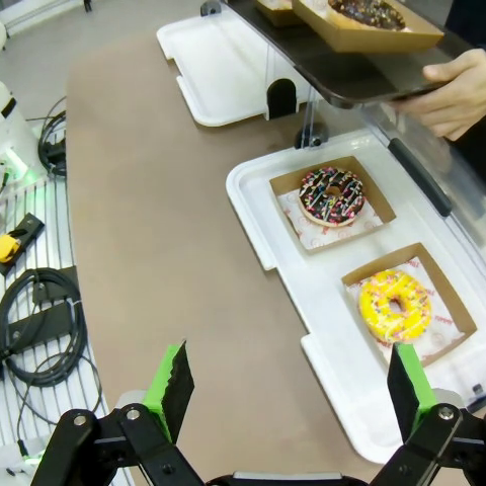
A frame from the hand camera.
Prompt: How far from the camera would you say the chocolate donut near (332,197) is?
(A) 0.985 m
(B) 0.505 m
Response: (B) 0.505 m

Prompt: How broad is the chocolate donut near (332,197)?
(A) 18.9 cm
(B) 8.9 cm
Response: (B) 8.9 cm

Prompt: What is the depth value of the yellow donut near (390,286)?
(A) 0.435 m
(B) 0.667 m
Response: (A) 0.435 m

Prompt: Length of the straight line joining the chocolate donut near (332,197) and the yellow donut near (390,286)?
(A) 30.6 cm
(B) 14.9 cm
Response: (B) 14.9 cm

